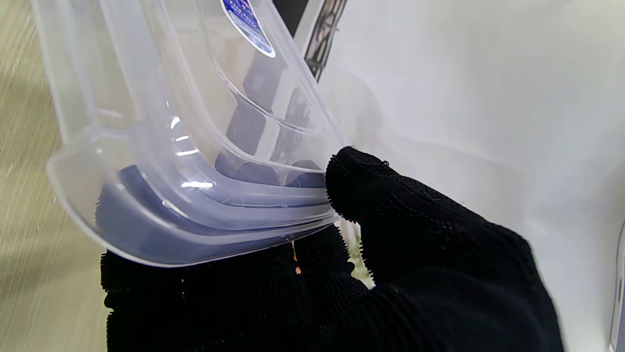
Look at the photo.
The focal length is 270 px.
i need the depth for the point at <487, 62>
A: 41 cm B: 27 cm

A

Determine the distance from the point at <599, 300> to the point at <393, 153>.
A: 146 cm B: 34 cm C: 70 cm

B

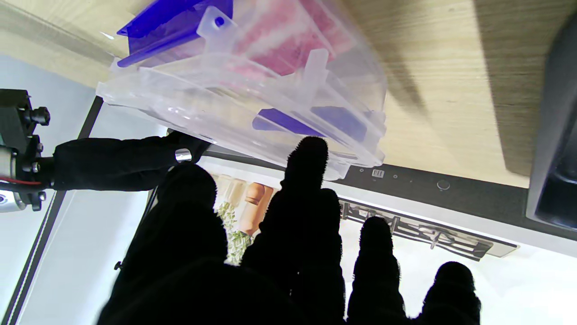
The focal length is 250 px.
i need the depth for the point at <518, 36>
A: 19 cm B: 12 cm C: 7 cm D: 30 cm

B

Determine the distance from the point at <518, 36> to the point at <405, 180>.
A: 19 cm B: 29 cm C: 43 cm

C

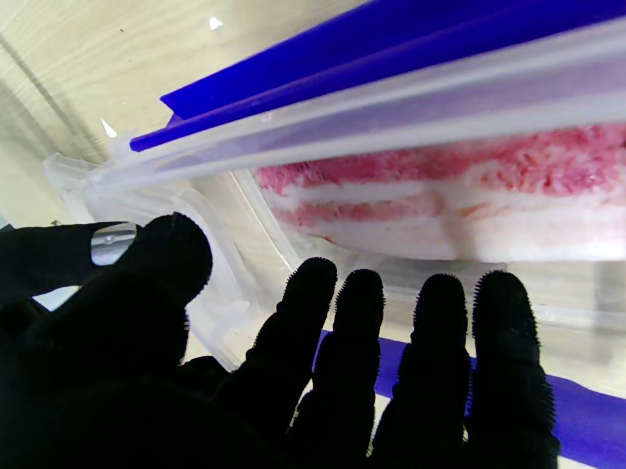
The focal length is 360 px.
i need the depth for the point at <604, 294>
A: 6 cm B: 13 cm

B

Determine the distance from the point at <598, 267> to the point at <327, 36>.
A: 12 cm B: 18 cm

A

